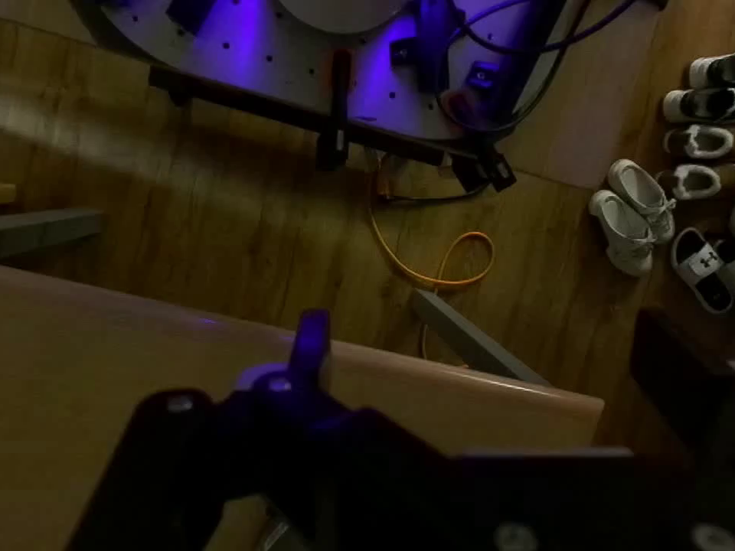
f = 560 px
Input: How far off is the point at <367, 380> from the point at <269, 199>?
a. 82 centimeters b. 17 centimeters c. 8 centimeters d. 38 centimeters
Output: a.
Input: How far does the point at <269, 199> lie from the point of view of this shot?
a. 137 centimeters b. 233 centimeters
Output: a.
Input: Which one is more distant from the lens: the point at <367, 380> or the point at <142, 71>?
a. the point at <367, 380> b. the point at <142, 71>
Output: b.
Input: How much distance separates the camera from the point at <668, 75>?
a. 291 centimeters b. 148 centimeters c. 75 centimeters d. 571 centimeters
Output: b.
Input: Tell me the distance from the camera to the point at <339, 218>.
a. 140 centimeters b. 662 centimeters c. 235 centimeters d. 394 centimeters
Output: a.
